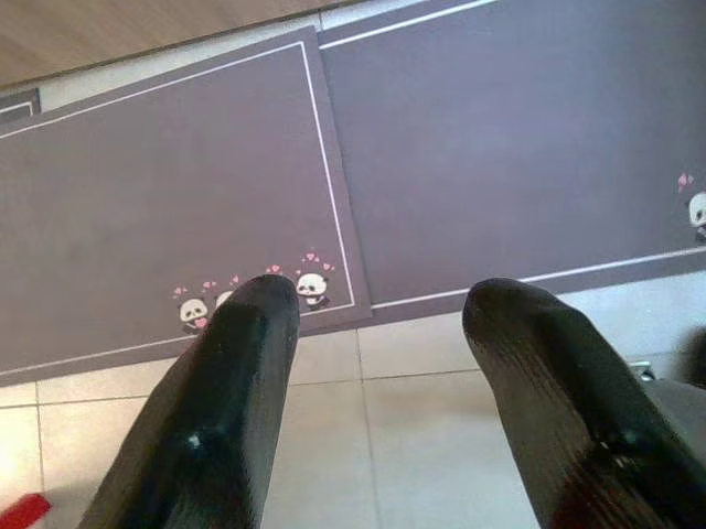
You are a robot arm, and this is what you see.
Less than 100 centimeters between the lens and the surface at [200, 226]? yes
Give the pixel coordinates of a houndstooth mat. The camera can't see the houndstooth mat from here.
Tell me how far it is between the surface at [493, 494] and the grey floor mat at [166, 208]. around 63.6 centimeters
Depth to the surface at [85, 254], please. around 71.0 centimeters
